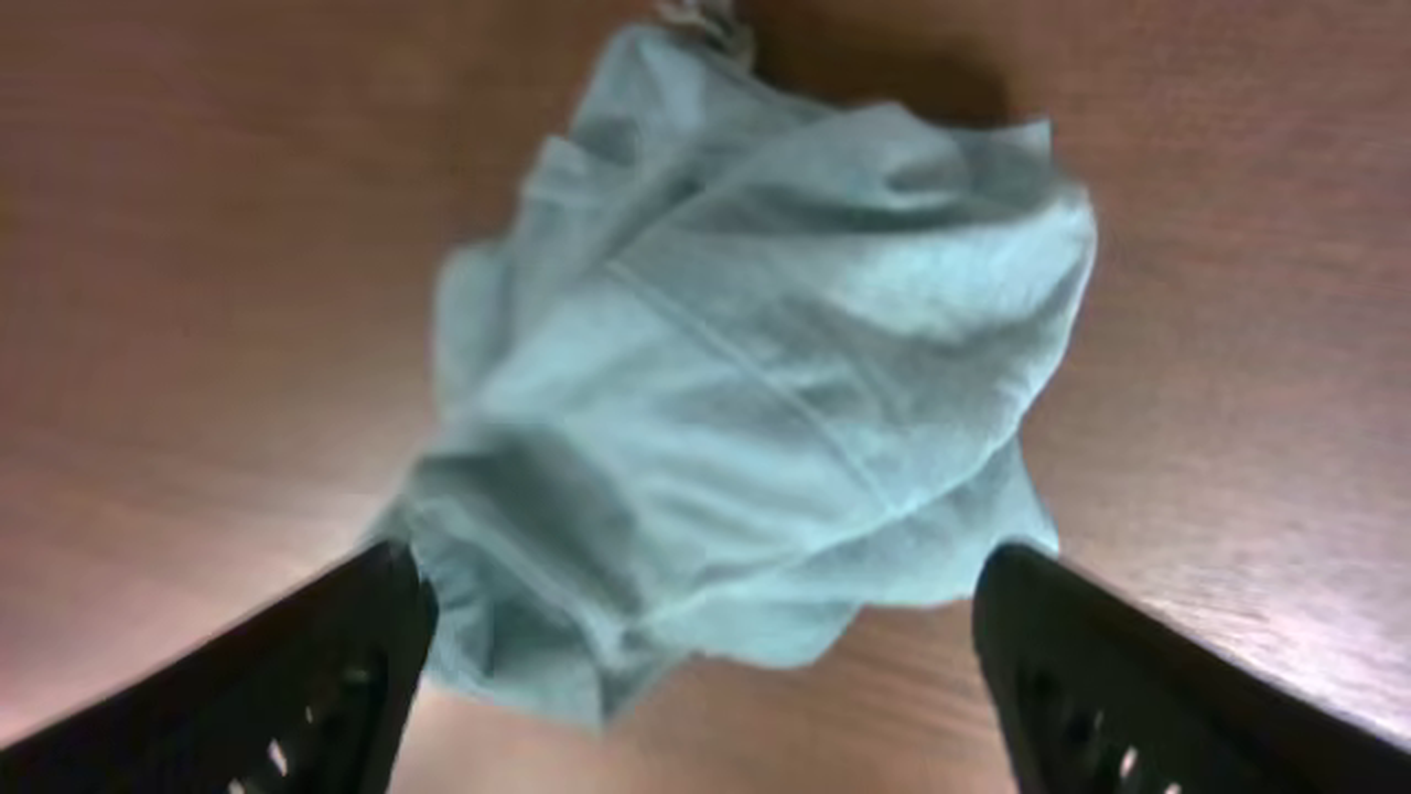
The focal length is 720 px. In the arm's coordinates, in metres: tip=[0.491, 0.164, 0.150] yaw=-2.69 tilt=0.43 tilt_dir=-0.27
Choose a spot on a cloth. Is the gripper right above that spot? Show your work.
Cloth: at (752, 329)
Spot straight below the gripper: (790, 523)
Offset right in the image ≈ -0.009 m
Offset up in the image ≈ 0.040 m
Image right, in the arm's axes = (cos(yaw), sin(yaw)) = (cos(-2.69), sin(-2.69)) = (-0.900, -0.436)
Image up, in the arm's axes = (-sin(yaw), cos(yaw)) = (0.436, -0.900)
Move = offset right × image right + offset up × image up = -0.009 × (-0.900, -0.436) + 0.040 × (0.436, -0.900) = (0.026, -0.032) m
New position = tip + move = (0.491, 0.164) + (0.026, -0.032) = (0.517, 0.132) m
Distance to move = √(0.026² + (-0.032)²) = 0.041 m
Lined up (within 0.02 m)? 0.041 ≥ 0.02, so no
